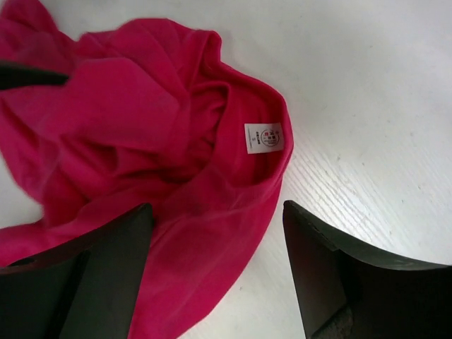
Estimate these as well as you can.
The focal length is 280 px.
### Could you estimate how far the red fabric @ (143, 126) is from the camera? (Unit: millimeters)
The red fabric @ (143, 126) sits about 194 mm away.

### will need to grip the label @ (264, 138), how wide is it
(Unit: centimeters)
About 3.0 cm across.

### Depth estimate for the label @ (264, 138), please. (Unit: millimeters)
It's 220 mm away.

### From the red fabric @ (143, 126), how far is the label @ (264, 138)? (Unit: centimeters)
9.1 cm

